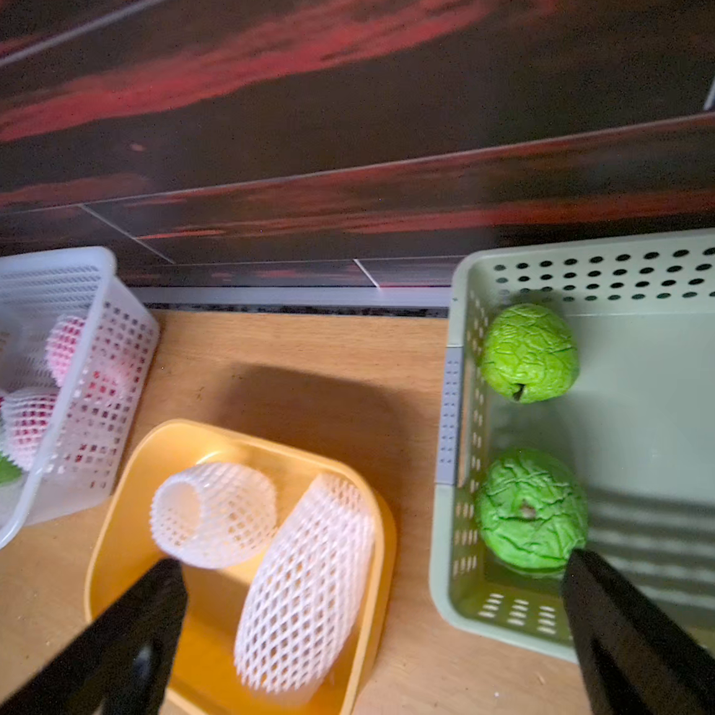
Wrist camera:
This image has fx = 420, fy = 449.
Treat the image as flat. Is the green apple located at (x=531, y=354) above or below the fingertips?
The green apple located at (x=531, y=354) appears above the fingertips in the image.

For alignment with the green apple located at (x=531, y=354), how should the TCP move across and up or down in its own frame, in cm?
Shift 10.2 cm right and 3.8 cm down.

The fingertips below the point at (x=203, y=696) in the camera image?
No.

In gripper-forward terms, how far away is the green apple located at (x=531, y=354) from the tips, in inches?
Roughly 6.8 in.

